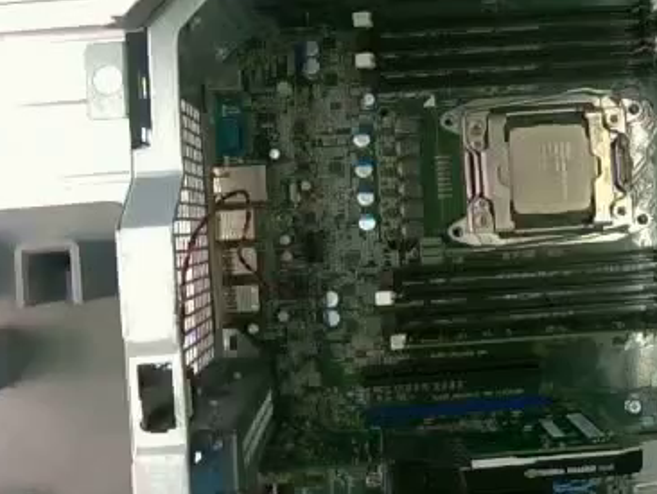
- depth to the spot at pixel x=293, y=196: 356 millimetres
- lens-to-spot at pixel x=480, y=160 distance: 347 millimetres
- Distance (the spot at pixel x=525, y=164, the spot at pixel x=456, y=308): 79 millimetres
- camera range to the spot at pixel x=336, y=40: 353 millimetres
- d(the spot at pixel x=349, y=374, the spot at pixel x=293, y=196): 93 millimetres
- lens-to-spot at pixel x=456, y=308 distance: 354 millimetres
